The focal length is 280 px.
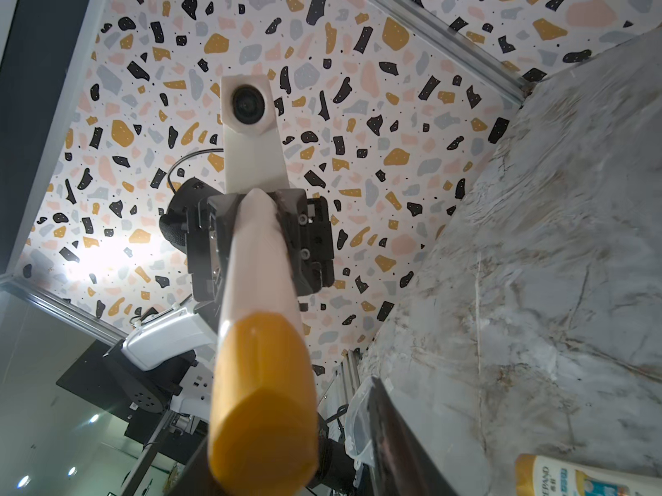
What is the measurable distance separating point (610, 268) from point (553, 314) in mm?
67

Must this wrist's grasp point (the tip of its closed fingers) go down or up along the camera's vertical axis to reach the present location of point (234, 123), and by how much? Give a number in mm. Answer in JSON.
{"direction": "up", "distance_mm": 127}

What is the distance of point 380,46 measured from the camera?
64.9 centimetres

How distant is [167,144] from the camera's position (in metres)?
0.68

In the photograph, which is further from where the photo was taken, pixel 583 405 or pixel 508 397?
pixel 508 397

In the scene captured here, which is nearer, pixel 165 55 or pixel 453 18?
pixel 453 18

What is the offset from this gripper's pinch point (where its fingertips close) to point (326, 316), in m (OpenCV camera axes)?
(-0.009, 0.129, 0.687)

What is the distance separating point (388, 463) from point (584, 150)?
19.91 inches

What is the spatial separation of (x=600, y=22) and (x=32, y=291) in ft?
4.42

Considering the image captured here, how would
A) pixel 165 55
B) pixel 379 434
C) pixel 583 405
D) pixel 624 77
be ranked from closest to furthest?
pixel 379 434, pixel 583 405, pixel 624 77, pixel 165 55

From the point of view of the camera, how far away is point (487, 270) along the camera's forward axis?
46.4 cm

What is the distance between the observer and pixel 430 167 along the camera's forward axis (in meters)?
0.71

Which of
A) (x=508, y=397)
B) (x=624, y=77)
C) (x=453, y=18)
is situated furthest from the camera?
(x=453, y=18)

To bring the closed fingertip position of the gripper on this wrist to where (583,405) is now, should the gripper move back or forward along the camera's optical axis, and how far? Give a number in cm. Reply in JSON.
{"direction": "forward", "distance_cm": 17.6}

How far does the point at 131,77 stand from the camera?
0.64 m

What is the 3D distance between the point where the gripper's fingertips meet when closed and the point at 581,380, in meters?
0.31

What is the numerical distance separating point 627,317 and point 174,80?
2.853ft

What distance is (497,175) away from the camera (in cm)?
57.2

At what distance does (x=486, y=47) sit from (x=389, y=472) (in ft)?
2.56

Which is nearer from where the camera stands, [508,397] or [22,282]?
[508,397]

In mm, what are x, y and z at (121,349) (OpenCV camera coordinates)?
(-306, 137, 381)

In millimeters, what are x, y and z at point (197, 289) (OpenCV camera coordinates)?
(-95, 28, 190)

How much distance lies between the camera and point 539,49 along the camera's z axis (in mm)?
562

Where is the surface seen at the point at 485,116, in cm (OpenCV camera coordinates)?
(36.2, -29.0, 68.9)

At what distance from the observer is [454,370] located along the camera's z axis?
42.4 centimetres

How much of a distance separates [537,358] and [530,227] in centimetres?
18.6

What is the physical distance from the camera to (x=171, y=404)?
0.41 m
